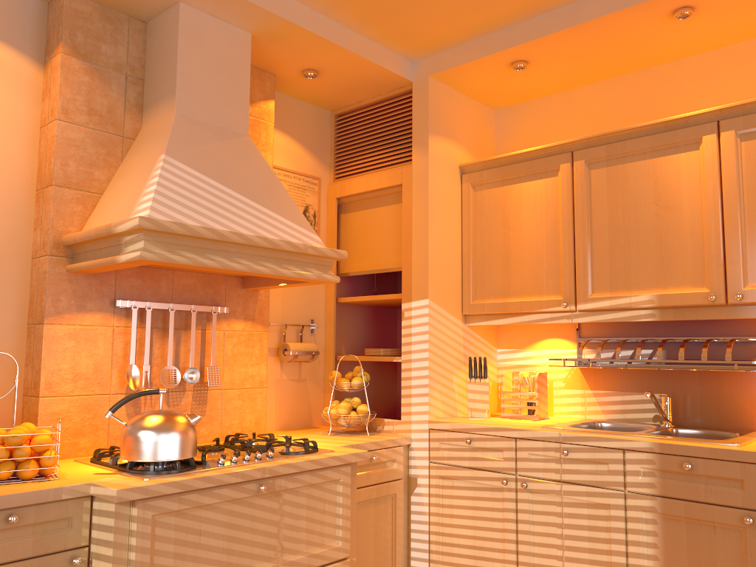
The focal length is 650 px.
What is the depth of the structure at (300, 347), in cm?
328.6
